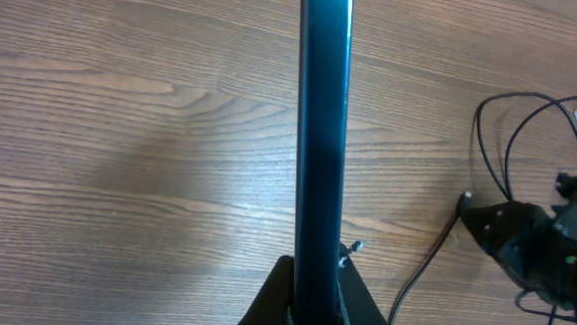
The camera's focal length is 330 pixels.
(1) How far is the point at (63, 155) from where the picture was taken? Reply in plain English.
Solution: The camera depth at the point at (63, 155) is 0.335 m.
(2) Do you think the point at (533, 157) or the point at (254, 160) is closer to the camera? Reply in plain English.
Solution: Of the point at (533, 157) and the point at (254, 160), the camera is closer to the point at (254, 160).
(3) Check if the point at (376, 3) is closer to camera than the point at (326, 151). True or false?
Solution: False
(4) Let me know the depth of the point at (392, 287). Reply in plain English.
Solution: The camera depth at the point at (392, 287) is 0.410 m.
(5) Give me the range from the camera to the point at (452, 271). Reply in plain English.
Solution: The range from the camera to the point at (452, 271) is 0.433 m.
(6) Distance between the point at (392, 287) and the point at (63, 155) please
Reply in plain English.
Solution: The point at (392, 287) and the point at (63, 155) are 0.402 m apart.
